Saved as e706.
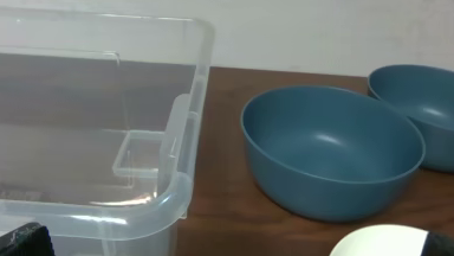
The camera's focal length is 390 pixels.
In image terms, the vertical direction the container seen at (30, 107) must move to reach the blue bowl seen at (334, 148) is down.
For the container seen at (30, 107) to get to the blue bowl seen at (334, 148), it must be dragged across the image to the right.
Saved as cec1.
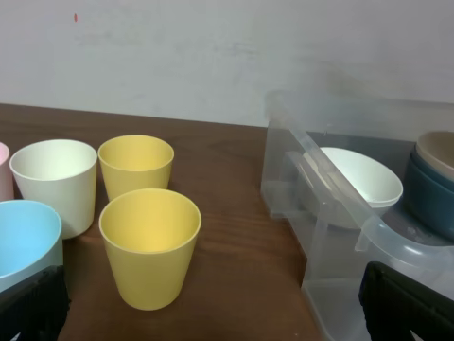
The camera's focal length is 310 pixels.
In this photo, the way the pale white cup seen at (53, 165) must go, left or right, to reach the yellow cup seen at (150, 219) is right.
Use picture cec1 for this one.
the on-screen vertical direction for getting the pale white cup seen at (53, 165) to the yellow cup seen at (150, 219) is down
